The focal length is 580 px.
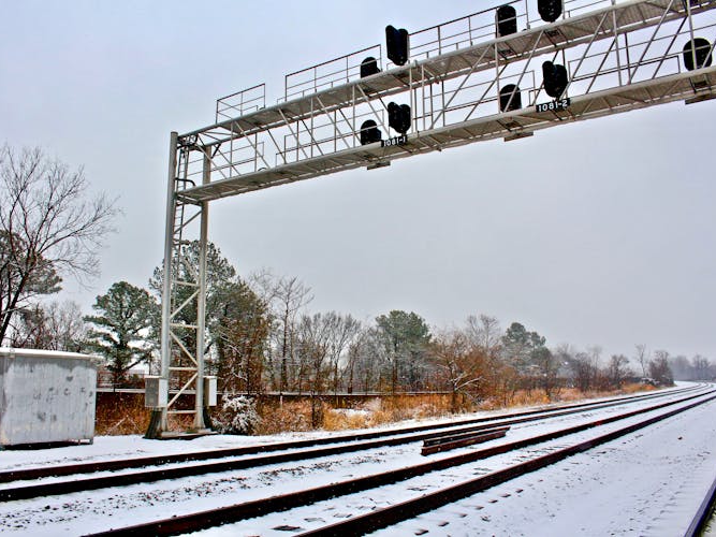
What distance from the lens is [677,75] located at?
11165 mm

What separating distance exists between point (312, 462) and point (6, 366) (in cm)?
735

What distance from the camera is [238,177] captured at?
16144mm

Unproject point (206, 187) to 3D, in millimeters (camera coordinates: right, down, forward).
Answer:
(-4393, -2350, 16692)

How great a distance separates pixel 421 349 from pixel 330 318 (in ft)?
37.0

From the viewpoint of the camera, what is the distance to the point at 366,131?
14622 mm

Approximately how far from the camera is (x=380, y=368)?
227 ft

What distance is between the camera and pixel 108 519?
260 inches

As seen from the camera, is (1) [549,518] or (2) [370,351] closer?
(1) [549,518]

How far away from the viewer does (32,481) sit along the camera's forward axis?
8749 millimetres

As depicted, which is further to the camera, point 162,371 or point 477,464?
point 162,371

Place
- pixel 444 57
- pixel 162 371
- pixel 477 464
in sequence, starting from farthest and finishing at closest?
pixel 162 371 → pixel 444 57 → pixel 477 464

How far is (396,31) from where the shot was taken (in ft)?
46.1

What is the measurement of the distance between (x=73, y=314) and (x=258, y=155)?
51.5 metres

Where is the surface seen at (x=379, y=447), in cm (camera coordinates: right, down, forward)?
(51, 427, 1386)

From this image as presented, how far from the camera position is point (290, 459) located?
11349 millimetres

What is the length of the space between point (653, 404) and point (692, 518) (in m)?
31.7

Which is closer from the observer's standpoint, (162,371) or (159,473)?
(159,473)

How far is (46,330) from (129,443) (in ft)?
89.5

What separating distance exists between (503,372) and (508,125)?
88.8 feet

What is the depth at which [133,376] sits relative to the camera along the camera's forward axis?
40556 millimetres

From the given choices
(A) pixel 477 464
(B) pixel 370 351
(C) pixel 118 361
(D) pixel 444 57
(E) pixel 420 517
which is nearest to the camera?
(E) pixel 420 517

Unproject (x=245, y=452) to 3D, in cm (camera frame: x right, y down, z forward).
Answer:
(-245, 400, 1252)
